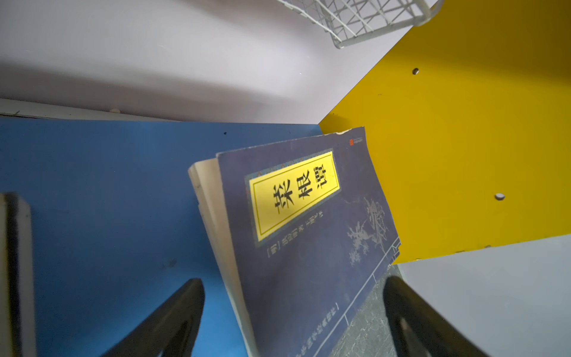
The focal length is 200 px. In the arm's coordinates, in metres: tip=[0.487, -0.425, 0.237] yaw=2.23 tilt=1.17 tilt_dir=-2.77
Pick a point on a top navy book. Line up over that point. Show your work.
Top navy book: pixel (308, 231)
Going straight down, the gripper lands at: (277, 291)
Gap right in the picture ≈ 0.019 m
Gap up in the picture ≈ 0.033 m
Picture right, in the arm's axes = (cos(yaw), sin(yaw)) = (cos(2.23), sin(2.23)) = (-0.612, 0.790)
Picture up, in the arm's axes = (-sin(yaw), cos(yaw)) = (-0.790, -0.612)
Move = gap right × picture right + gap up × picture up = 0.019 × (-0.612, 0.790) + 0.033 × (-0.790, -0.612) = (-0.038, -0.005) m
Target = tip + move = (0.487, -0.425) + (-0.038, -0.005) = (0.449, -0.430) m
Length of the move = √((-0.038)² + (-0.005)²) = 0.038 m
Lined up before moving (within 0.02 m)? 0.038 ≥ 0.02, so no
